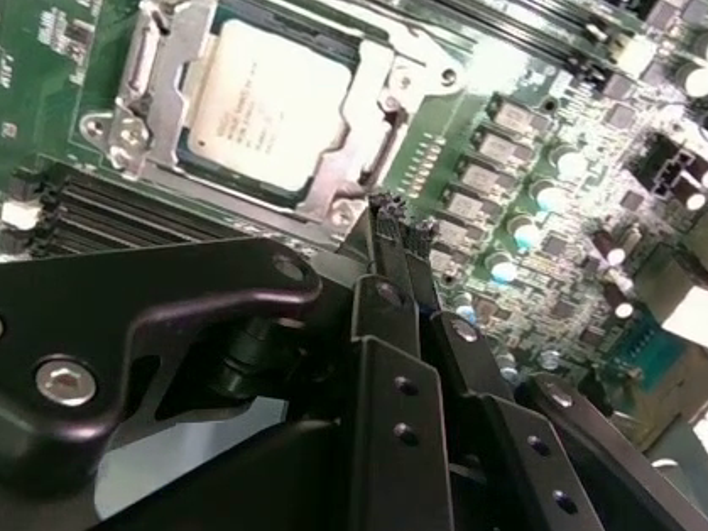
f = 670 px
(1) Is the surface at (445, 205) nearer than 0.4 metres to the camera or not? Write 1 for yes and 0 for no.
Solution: 1
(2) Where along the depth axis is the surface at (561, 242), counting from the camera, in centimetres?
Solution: It's about 22.6 centimetres away.
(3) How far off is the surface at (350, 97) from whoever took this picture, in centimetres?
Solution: I'd say 19.5 centimetres.
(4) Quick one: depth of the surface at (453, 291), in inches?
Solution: It's 9.3 inches away.
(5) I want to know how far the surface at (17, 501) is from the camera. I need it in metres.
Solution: Roughly 0.067 metres from the viewpoint.
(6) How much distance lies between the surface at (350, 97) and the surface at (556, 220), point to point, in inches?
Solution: Best guess: 3.2 inches.
